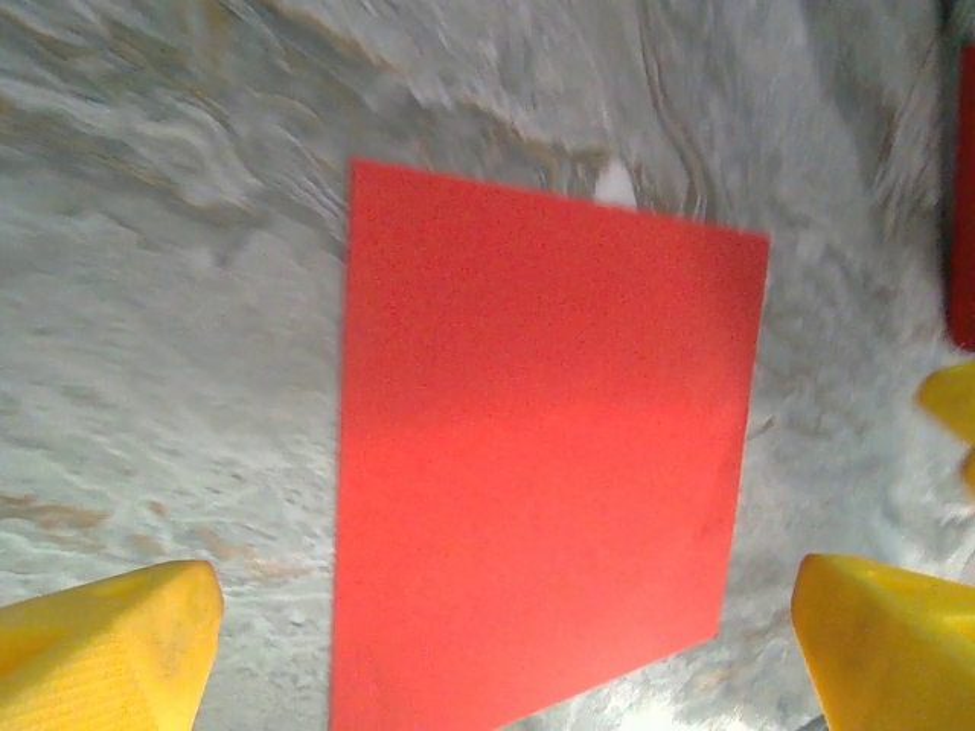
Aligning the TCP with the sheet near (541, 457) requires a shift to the right.
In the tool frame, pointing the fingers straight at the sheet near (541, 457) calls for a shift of 1 centimetre to the right and 5 centimetres down.
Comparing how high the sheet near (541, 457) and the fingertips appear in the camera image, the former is higher.
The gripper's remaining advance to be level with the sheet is 11 centimetres.
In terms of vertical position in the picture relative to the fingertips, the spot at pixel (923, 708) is further down.
